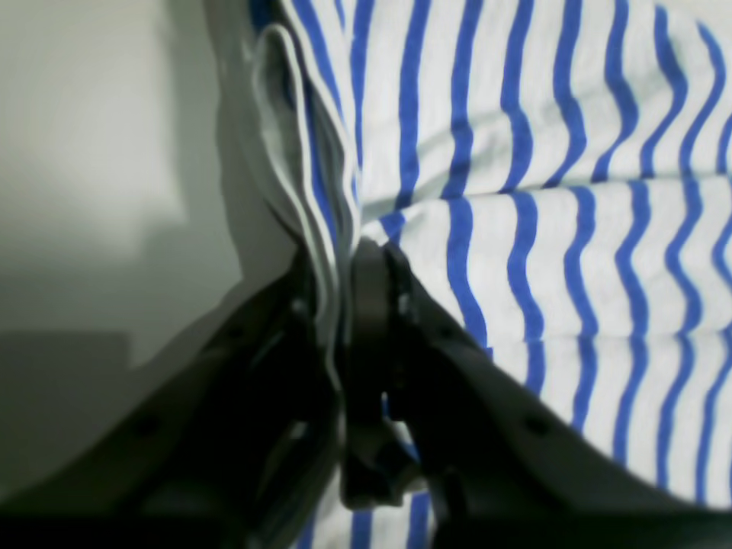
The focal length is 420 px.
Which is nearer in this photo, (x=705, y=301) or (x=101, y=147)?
(x=101, y=147)

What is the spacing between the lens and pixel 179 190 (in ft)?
0.397

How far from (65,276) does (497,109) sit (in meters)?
0.143

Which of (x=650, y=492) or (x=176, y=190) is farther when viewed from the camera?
(x=176, y=190)

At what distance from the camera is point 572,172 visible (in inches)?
5.97

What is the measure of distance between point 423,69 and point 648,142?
10.2cm

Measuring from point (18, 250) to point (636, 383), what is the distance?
0.219m

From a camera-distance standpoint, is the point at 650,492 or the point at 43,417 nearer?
the point at 650,492

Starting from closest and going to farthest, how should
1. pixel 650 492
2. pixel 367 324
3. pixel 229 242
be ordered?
1. pixel 650 492
2. pixel 367 324
3. pixel 229 242

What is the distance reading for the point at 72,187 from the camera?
0.111 meters

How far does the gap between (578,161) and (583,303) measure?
0.169 feet

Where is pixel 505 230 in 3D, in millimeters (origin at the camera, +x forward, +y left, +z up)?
(141, -46, 15)

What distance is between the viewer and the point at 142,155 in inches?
4.57

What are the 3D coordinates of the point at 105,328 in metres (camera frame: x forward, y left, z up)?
(0.119, 0.078, -0.016)

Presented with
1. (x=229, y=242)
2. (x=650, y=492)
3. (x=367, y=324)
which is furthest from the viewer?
(x=229, y=242)

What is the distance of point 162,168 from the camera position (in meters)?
0.118

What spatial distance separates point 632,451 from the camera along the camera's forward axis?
0.568 ft

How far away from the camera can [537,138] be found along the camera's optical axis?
0.144m

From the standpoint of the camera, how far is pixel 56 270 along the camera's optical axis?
0.373 feet

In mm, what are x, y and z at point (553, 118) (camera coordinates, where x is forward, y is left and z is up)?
(148, -65, 54)

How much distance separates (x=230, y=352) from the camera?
77mm

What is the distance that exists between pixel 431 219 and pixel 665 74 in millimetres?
123

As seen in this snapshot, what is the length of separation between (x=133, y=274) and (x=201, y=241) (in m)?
0.022
